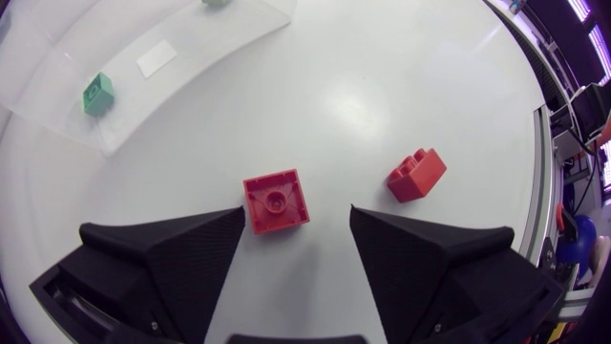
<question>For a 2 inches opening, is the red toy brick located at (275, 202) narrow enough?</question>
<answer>yes</answer>
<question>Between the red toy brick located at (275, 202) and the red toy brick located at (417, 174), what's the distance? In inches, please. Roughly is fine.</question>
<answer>4 inches</answer>
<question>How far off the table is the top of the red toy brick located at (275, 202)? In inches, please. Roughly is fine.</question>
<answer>1 inch</answer>
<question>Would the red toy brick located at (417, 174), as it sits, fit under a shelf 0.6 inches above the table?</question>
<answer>no</answer>
